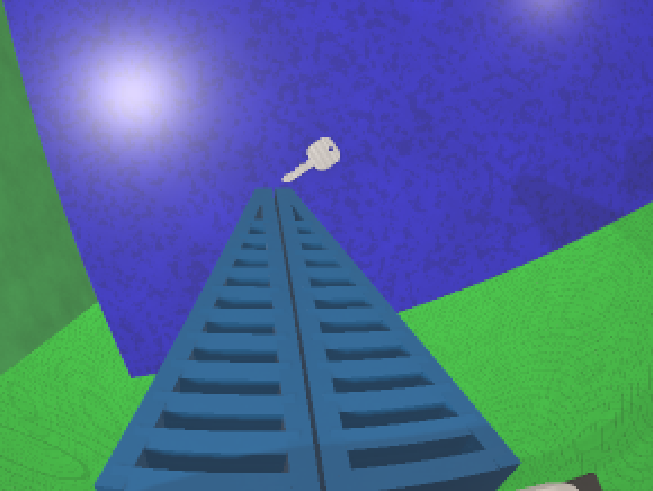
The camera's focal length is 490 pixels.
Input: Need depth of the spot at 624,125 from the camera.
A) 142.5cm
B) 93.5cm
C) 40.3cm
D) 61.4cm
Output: C)
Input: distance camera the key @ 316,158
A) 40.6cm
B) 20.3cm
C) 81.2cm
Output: A)
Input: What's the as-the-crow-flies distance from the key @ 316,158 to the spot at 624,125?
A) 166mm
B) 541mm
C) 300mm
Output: C)
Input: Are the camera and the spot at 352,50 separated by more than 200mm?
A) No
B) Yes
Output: B)
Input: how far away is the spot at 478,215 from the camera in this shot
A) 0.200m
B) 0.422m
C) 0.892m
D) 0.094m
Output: B)
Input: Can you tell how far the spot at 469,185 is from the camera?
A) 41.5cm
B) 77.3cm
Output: A)
